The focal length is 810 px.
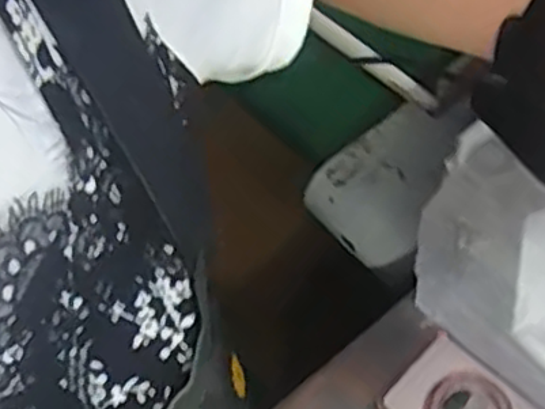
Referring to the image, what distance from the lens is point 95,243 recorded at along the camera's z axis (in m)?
0.249

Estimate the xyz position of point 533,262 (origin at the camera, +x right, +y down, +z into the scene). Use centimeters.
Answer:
(11.7, 2.6, 35.5)

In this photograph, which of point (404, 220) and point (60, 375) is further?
point (404, 220)

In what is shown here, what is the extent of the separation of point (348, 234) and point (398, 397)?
0.232 meters

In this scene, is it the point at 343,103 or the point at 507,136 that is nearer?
the point at 507,136

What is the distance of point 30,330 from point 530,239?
0.226 meters

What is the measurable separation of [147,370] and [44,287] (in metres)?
0.050

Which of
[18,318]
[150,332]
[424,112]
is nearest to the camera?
[18,318]

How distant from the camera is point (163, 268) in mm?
273

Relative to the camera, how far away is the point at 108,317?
254 mm

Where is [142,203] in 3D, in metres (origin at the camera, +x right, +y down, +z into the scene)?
(-0.041, 0.000, 0.267)

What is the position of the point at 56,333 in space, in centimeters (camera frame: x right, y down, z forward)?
(-6.2, 3.7, 23.8)

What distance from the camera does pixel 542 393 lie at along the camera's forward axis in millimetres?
540

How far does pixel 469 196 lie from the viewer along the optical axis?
543 millimetres

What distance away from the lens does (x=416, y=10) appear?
1.319 feet

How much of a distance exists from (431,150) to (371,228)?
10.4cm

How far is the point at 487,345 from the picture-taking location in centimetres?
56.3

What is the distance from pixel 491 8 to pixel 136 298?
0.219 meters

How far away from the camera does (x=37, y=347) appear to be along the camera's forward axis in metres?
0.234

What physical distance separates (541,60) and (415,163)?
1.340 feet

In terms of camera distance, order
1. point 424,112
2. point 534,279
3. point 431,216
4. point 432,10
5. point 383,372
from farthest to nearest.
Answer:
point 424,112
point 383,372
point 431,216
point 432,10
point 534,279

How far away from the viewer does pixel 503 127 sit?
42.0cm

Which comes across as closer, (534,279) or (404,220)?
(534,279)
